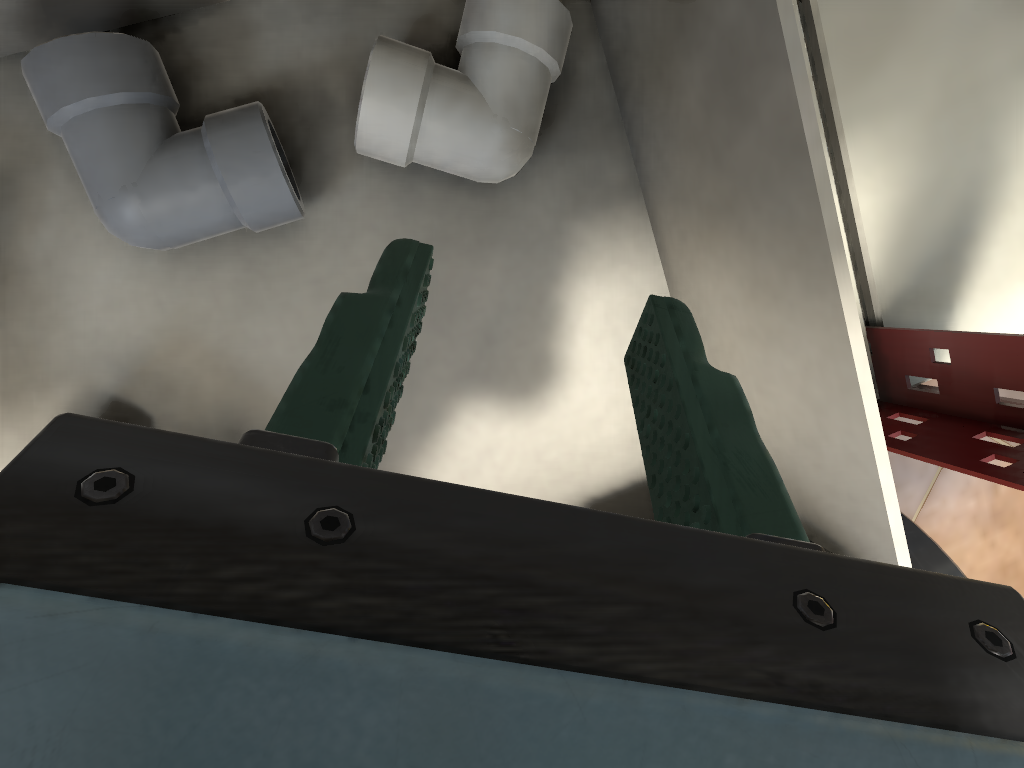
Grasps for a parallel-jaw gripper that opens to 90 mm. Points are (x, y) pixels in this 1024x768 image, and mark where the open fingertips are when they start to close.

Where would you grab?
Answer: [[168, 28], [200, 282]]

